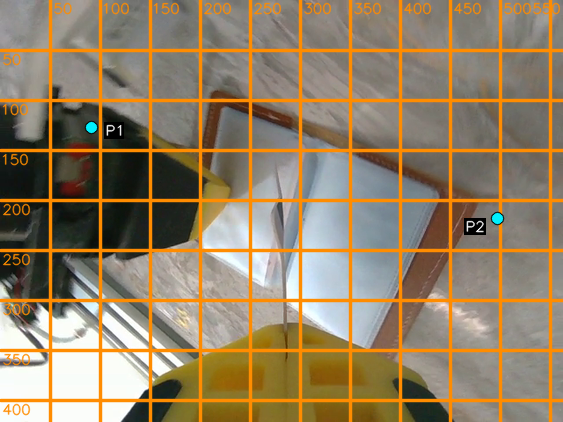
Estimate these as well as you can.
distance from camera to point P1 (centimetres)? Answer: 13.6 centimeters
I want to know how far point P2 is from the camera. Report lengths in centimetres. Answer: 15.2 centimeters
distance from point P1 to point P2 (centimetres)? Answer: 17.6 centimeters
